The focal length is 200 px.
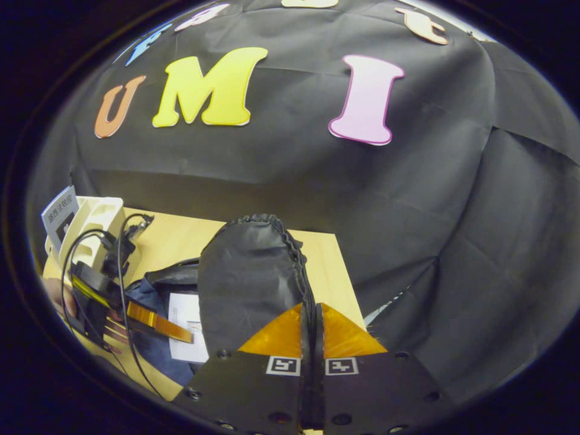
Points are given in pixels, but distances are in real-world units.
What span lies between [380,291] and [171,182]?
39.10 inches

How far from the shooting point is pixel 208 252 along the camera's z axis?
0.184m

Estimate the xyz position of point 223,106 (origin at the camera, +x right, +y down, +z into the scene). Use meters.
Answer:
(-0.197, -0.364, 0.464)

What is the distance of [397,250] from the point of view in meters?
0.655

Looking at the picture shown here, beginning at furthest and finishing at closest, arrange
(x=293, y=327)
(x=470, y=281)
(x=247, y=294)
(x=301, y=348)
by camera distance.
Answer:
(x=470, y=281) → (x=247, y=294) → (x=293, y=327) → (x=301, y=348)

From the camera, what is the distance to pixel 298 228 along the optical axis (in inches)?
27.48

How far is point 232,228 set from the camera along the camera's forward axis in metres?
0.192

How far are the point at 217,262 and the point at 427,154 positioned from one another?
0.611 meters

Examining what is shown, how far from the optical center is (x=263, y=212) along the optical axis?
25.83 inches

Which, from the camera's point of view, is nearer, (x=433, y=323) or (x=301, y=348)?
(x=301, y=348)

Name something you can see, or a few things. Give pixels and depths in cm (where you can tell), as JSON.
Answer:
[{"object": "white bookshelf", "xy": [99, 220]}, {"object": "book", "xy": [186, 314], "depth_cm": 33.0}]

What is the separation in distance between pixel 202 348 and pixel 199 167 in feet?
1.805

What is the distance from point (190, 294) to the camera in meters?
0.379

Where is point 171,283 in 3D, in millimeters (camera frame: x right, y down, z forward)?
(-276, 159, 374)

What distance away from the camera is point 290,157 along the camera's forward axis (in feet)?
1.740

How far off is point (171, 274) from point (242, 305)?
1.113 ft

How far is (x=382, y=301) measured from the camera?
0.809 meters

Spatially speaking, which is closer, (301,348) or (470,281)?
(301,348)
